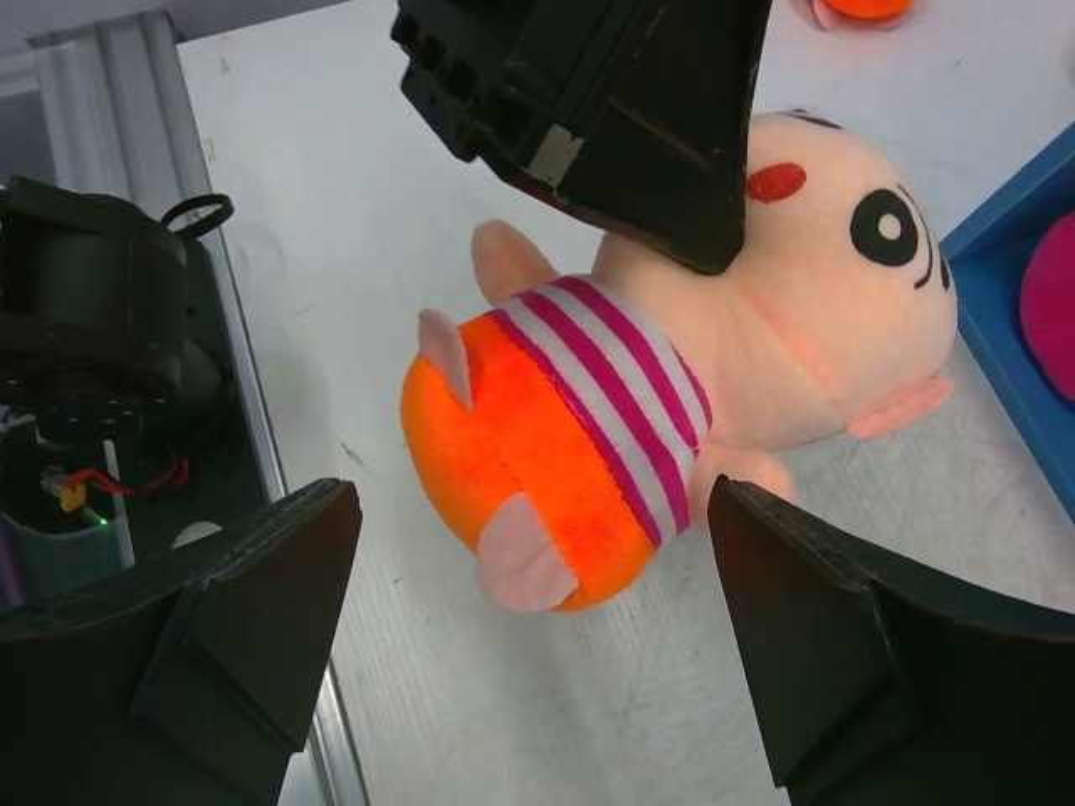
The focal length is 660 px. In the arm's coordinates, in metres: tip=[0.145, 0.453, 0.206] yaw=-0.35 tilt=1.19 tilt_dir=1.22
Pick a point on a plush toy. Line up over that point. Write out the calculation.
Plush toy: pixel (576, 418)
Going straight down, the gripper lands at: (521, 494)
Error right in the picture ≈ 0.014 m
Error up in the picture ≈ 0.017 m
Picture right, in the arm's axes = (cos(yaw), sin(yaw)) = (cos(-0.35), sin(-0.35)) = (0.939, -0.343)
Picture up, in the arm's axes = (-sin(yaw), cos(yaw)) = (0.343, 0.939)
Move = error right * picture right + error up * picture up = 0.014 * (0.939, -0.343) + 0.017 * (0.343, 0.939) = (0.019, 0.011) m
New position = tip + move = (0.145, 0.453) + (0.019, 0.011) = (0.164, 0.464) m
Length of the move = sqrt(0.019^2 + 0.011^2) = 0.022 m
Lined up before moving (within 0.02 m)? 0.022 >= 0.02, so no
